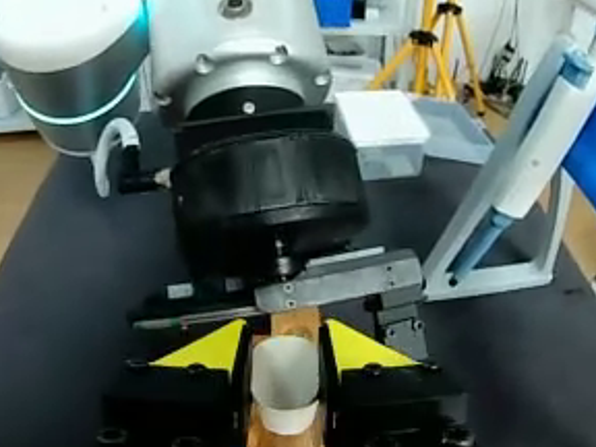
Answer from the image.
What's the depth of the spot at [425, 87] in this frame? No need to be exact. 2.01 metres from the camera.
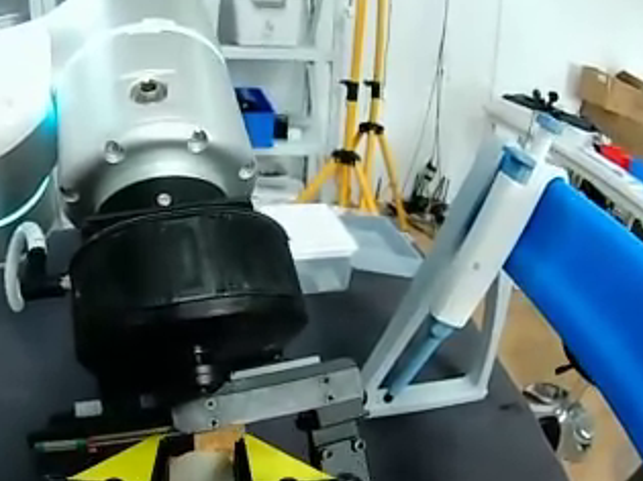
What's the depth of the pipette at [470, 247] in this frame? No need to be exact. 0.25 metres from the camera.
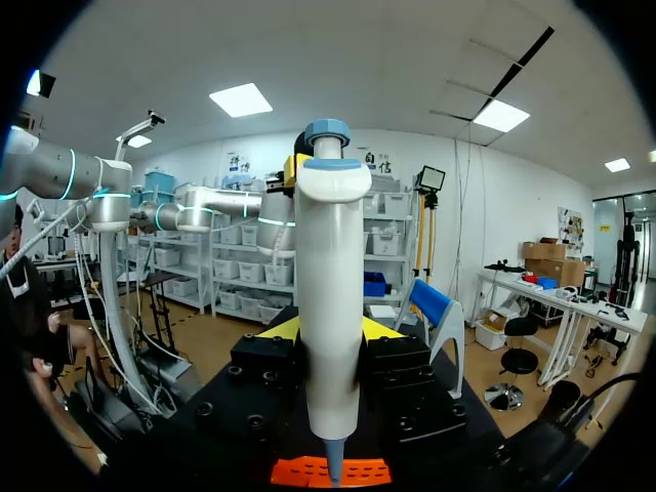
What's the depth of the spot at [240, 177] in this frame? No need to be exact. 2.87 metres from the camera.
